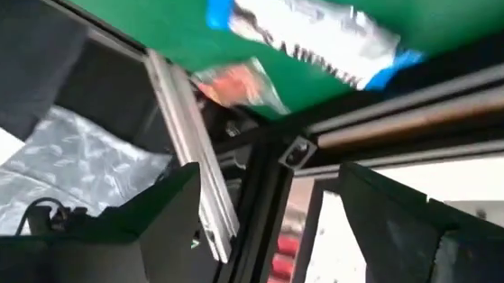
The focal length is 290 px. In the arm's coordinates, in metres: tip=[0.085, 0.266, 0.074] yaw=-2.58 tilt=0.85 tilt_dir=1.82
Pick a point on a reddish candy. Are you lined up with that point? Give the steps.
Reddish candy: at (237, 87)
Where the gripper would land if lowered straight down: (318, 42)
Offset right in the picture ≈ -0.044 m
Offset up in the picture ≈ -0.076 m
Picture right, in the arm's axes = (cos(yaw), sin(yaw)) = (cos(-2.58), sin(-2.58)) = (-0.846, -0.533)
Picture up, in the arm's axes = (-sin(yaw), cos(yaw)) = (0.533, -0.846)
Move = offset right × picture right + offset up × picture up = -0.044 × (-0.846, -0.533) + (-0.076) × (0.533, -0.846) = (-0.003, 0.088) m
Goal = tip + move = (0.085, 0.266) + (-0.003, 0.088) = (0.082, 0.354) m
Distance to move = √((-0.003)² + 0.088²) = 0.088 m
Lined up (within 0.02 m)? 0.088 ≥ 0.02, so no
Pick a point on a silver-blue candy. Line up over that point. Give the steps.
Silver-blue candy: at (304, 28)
Where the gripper would land if lowered straight down: (318, 42)
Offset right in the picture ≈ -0.008 m
Offset up in the picture ≈ 0.006 m
Picture right, in the arm's axes = (cos(yaw), sin(yaw)) = (cos(-2.58), sin(-2.58)) = (-0.846, -0.533)
Picture up, in the arm's axes = (-sin(yaw), cos(yaw)) = (0.533, -0.846)
Move = offset right × picture right + offset up × picture up = -0.008 × (-0.846, -0.533) + 0.006 × (0.533, -0.846) = (0.010, -0.001) m
Goal = tip + move = (0.085, 0.266) + (0.010, -0.001) = (0.095, 0.265) m
Distance to move = √(0.010² + (-0.001)²) = 0.010 m
Lined up before the move (within 0.02 m)? 0.010 < 0.02, so yes
